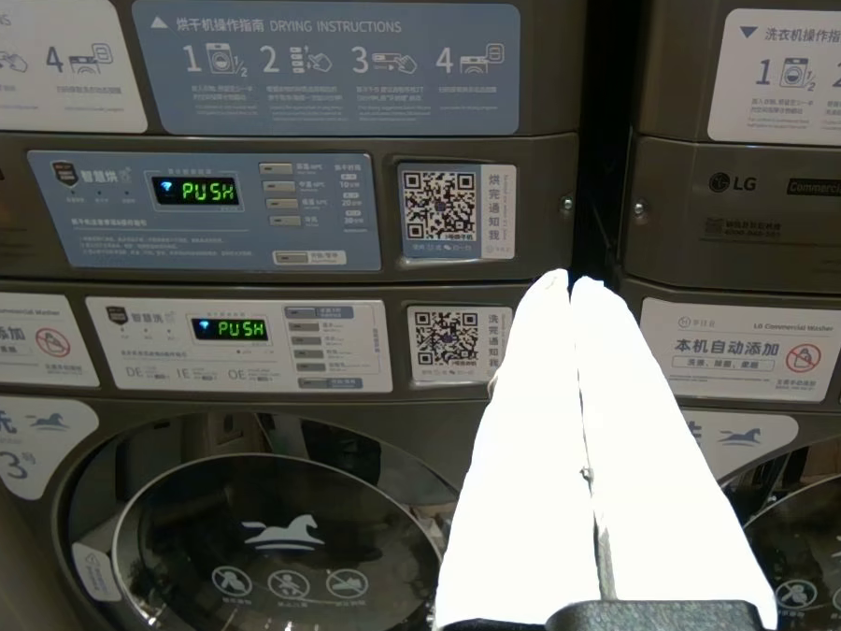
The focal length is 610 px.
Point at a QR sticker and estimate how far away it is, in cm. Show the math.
Location: (435, 192)
Opposite edges: (404, 206), (477, 206)
Apparent size = 477 - 404 = 73 px
Real size: about 6.3 cm
Distance = focal length * real size / apparent size = 610 * 6.3 / 73 = 52.6 cm
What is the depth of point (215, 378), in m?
0.622
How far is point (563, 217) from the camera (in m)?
0.564
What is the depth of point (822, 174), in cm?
50.3
